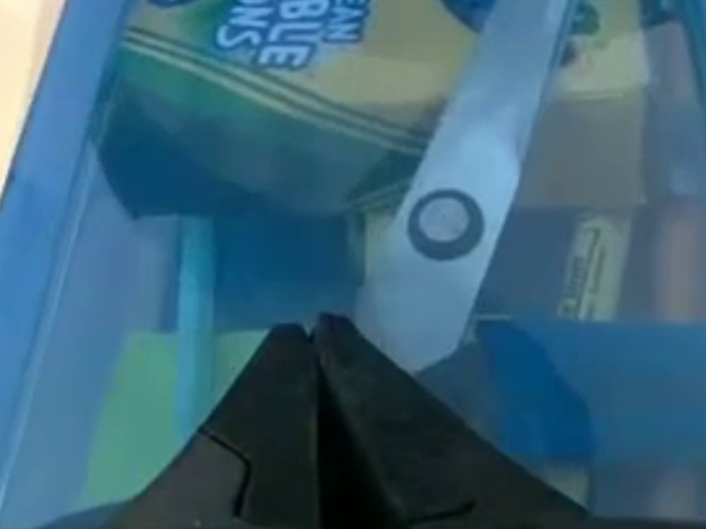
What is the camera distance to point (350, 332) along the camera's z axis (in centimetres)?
10.4

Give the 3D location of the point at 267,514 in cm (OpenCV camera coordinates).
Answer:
(-0.6, 1.8, 6.1)

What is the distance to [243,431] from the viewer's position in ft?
0.242

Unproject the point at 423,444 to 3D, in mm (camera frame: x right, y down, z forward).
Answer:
(6, 15, 75)

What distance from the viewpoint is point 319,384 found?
8.9 centimetres

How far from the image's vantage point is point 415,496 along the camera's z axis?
6.6 centimetres

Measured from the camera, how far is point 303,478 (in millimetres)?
67

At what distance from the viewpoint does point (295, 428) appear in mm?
76

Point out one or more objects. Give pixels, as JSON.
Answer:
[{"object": "scissors", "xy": [475, 136]}]

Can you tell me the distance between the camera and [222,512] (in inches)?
2.39

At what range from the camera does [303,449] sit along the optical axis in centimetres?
7.3
